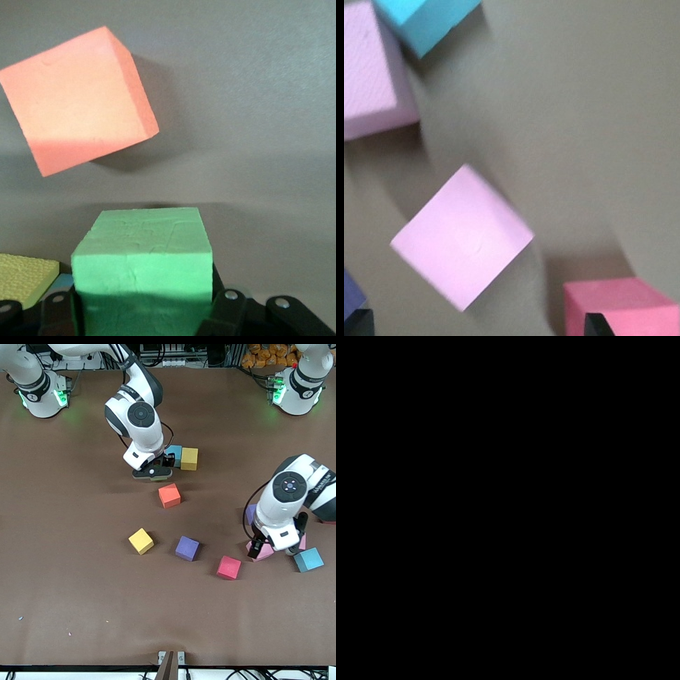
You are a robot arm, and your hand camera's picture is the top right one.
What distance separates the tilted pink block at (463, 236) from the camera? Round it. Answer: It's about 8 in away.
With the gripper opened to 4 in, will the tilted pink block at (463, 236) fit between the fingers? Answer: yes
